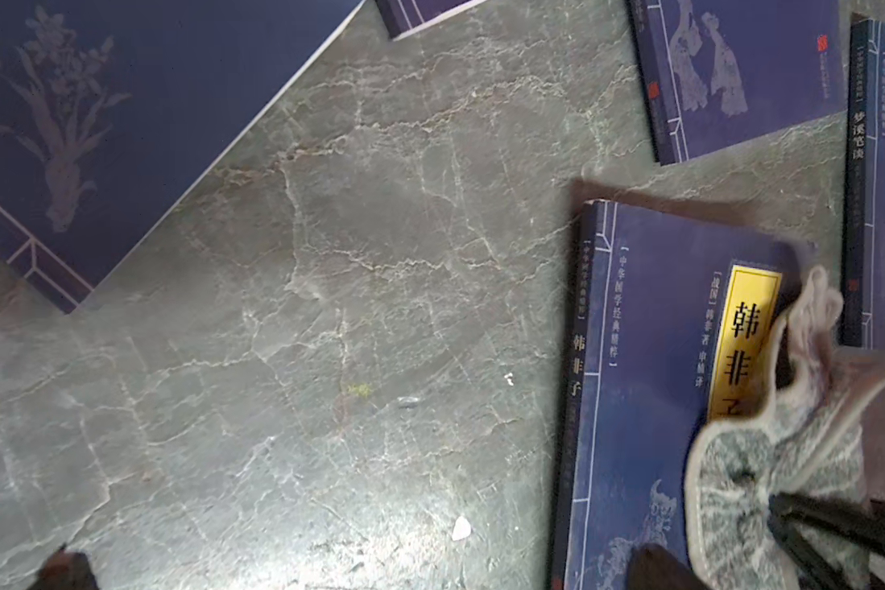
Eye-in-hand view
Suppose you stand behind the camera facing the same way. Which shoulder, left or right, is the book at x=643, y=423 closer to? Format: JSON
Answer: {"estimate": "right"}
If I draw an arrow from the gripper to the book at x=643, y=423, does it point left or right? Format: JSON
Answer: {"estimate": "right"}
